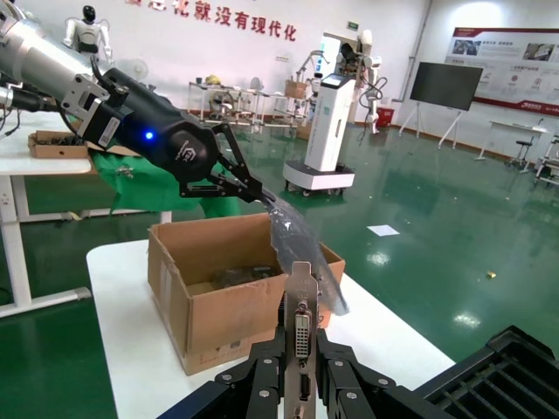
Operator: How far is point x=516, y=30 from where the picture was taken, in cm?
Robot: 580.9 centimeters
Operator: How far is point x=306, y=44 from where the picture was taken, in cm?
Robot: 699.5 centimeters
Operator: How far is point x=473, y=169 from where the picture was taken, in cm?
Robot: 564.6 centimeters
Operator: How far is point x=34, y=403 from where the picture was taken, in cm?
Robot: 116.7 centimeters
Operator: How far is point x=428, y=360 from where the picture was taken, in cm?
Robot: 68.9 centimeters
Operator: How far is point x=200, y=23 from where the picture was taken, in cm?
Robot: 590.0 centimeters
